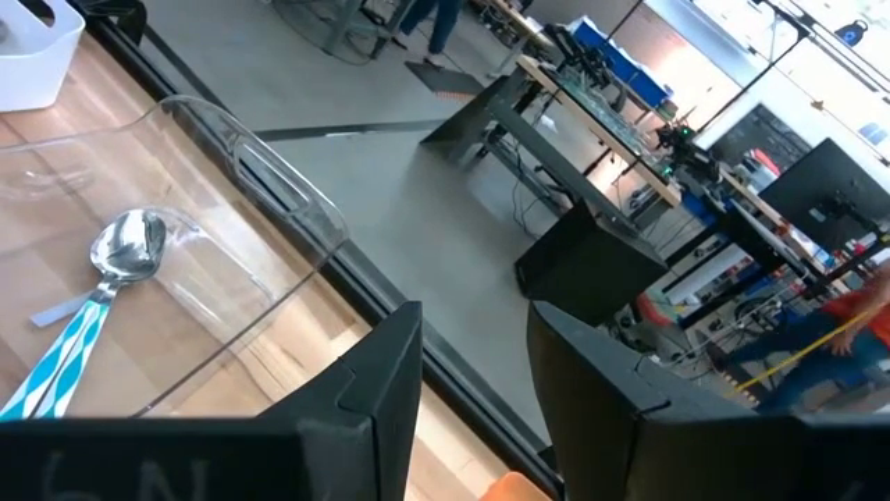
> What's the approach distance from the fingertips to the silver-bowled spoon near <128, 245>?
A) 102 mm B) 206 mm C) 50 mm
B
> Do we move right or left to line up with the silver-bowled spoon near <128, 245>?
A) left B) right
A
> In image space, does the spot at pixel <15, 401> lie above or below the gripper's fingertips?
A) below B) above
A
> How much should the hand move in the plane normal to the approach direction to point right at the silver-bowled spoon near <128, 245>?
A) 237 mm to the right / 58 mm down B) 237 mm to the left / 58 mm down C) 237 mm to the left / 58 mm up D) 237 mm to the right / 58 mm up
B
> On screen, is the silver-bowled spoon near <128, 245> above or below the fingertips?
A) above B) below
A
